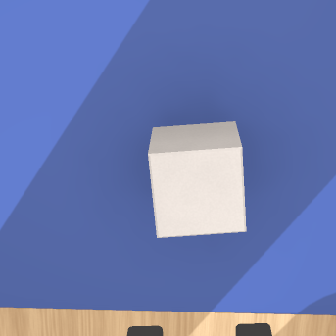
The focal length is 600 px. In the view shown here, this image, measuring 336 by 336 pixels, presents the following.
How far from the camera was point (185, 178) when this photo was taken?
0.667 ft

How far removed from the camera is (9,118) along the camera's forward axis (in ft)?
0.757

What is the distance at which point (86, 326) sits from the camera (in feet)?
0.863

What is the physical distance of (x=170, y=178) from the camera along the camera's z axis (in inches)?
8.01

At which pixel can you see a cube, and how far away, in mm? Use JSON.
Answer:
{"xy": [197, 179], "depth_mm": 203}

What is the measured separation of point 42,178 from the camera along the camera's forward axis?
239 millimetres
